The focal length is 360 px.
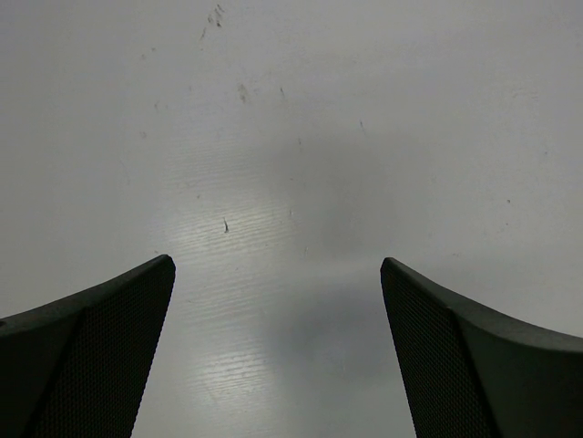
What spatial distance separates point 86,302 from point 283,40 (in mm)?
341

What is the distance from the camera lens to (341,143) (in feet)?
1.148

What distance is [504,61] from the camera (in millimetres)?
363

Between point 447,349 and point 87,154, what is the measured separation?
1.185ft

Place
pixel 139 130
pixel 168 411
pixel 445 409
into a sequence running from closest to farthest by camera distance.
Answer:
1. pixel 445 409
2. pixel 168 411
3. pixel 139 130

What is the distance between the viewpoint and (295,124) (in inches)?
13.82

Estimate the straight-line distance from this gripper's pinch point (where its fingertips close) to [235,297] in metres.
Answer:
0.195

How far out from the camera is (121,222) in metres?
0.337

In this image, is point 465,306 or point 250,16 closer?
point 465,306

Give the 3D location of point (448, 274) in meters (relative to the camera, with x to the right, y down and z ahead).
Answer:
(0.151, 0.050, 0.338)

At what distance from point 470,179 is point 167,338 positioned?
327mm

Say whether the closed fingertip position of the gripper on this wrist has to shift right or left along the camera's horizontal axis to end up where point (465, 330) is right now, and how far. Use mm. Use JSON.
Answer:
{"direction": "right", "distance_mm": 45}

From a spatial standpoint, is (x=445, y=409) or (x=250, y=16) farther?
(x=250, y=16)

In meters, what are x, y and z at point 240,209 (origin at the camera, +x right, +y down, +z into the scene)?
(-0.048, -0.011, 0.341)

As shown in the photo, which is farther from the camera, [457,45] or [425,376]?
[457,45]

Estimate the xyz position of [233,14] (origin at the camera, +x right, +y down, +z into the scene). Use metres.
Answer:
(-0.058, -0.212, 0.363)

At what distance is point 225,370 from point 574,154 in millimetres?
400

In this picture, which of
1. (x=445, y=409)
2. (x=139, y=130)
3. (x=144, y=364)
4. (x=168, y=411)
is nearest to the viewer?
(x=445, y=409)

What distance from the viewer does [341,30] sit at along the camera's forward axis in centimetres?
36.3

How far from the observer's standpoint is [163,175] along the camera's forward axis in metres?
0.343

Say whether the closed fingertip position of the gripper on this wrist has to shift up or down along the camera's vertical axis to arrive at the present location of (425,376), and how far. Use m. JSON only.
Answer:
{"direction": "down", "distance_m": 0.026}

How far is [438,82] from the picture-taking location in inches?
14.14

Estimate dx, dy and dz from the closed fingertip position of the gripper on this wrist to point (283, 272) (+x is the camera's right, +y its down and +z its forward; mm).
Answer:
(0, 30, 186)

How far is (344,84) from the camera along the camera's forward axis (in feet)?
1.170

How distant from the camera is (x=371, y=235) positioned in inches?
13.40

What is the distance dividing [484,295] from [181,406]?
0.299 meters

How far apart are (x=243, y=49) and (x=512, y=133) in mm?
284
